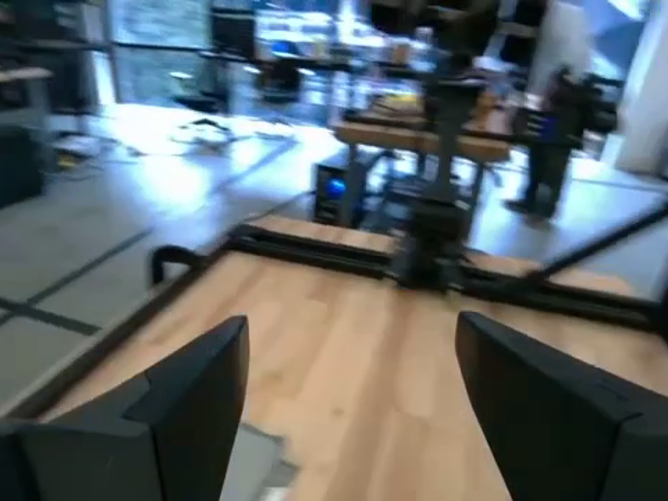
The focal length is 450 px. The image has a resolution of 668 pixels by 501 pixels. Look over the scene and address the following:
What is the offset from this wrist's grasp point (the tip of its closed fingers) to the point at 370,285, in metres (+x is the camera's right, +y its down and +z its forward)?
(0.059, 0.042, 0.688)

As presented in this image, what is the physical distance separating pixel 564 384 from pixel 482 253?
912mm

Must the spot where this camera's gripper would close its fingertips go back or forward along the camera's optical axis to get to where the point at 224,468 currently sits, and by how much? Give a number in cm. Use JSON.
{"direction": "back", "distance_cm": 2.3}

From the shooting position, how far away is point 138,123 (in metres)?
5.32

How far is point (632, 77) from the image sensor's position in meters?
4.61

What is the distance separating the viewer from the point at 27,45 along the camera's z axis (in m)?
3.73

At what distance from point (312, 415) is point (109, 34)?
18.607 ft

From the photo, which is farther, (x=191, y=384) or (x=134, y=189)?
(x=134, y=189)

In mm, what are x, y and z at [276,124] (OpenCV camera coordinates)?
(-691, -1485, 5312)

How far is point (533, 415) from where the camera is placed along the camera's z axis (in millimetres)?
77

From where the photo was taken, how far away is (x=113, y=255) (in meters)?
2.69

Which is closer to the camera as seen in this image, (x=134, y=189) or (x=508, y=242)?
(x=508, y=242)

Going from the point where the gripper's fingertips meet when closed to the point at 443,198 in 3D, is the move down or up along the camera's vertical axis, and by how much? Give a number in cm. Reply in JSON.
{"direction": "up", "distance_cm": 10.7}

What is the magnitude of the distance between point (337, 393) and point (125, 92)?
18.810 feet

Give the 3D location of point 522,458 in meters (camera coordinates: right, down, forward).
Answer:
(0.033, 0.037, 0.081)

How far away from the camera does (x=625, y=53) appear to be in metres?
4.54

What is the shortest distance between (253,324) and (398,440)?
273 mm

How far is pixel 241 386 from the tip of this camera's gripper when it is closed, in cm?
2.9

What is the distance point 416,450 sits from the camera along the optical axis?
1.596 ft

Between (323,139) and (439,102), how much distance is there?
4735mm

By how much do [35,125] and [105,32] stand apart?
194.0cm

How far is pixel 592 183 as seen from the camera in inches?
189.93

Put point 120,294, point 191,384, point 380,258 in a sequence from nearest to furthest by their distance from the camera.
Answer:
point 191,384 < point 380,258 < point 120,294

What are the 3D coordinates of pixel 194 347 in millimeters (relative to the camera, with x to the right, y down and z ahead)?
(-27, 19, 85)

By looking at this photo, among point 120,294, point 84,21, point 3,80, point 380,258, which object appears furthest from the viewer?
point 84,21

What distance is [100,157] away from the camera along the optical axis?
441.4 cm

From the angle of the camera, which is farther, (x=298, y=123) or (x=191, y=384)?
(x=298, y=123)
